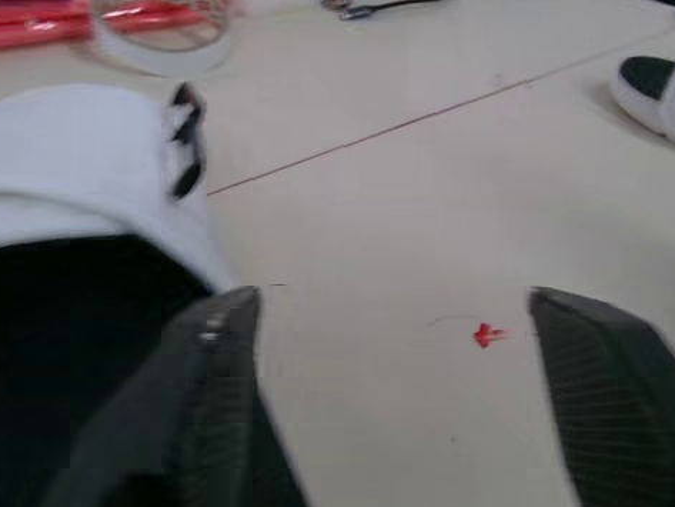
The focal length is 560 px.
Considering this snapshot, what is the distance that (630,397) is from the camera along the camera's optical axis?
0.220 feet

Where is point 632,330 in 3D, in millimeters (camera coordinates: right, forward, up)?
(40, 75, -10)

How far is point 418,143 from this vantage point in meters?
0.328

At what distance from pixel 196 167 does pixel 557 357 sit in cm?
14.1

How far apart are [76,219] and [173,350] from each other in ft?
0.351

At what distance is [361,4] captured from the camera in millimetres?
507

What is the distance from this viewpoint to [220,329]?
0.256 ft

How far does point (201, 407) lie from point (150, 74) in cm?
33.6

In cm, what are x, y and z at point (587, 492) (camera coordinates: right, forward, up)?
(3.6, 7.9, -3.4)

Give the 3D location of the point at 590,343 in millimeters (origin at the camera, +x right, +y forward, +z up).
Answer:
(36, 78, -13)

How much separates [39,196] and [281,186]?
0.432 feet

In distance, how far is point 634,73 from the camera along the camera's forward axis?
1.275 feet

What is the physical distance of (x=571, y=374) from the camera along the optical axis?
85 mm

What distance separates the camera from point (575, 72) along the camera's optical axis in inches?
17.56

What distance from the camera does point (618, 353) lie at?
0.234 feet

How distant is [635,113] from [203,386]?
0.394 meters

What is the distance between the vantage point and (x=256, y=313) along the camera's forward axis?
0.323 feet

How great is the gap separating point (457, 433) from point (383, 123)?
0.702 ft
